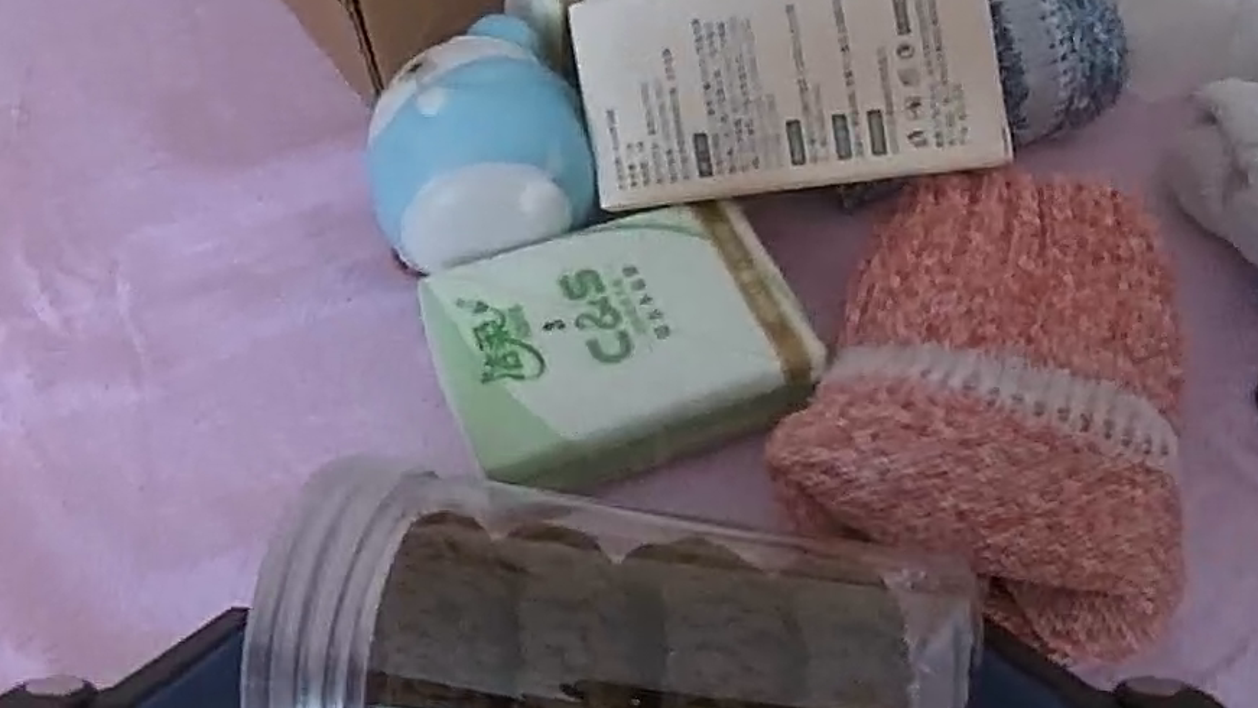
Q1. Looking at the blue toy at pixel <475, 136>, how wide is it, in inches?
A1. 1.6in

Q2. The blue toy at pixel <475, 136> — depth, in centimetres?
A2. 18.9cm

